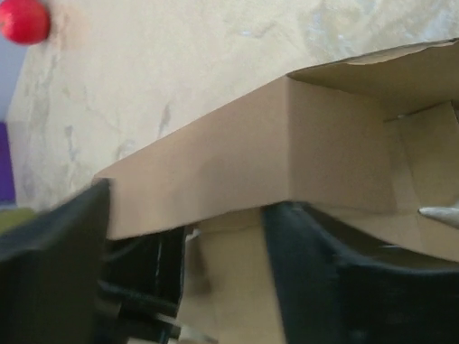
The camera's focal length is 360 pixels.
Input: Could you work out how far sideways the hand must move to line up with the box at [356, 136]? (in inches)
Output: Right 2.7in.
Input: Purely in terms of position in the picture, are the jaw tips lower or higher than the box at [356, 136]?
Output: Lower.
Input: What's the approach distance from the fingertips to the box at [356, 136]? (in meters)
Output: ~0.010m.
